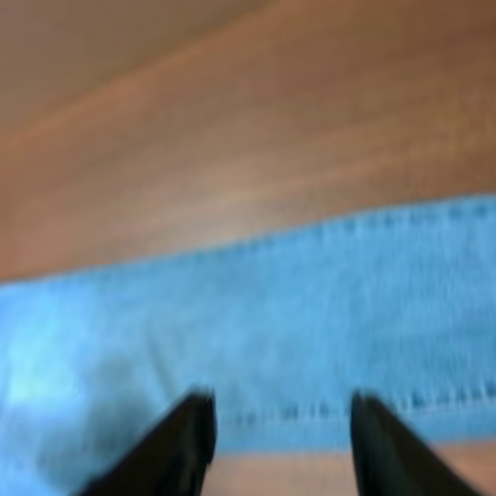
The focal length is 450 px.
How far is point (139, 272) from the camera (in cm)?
44.8
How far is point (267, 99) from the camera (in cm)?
39.3
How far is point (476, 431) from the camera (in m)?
0.28
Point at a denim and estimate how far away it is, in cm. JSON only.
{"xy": [466, 305], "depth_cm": 29.1}
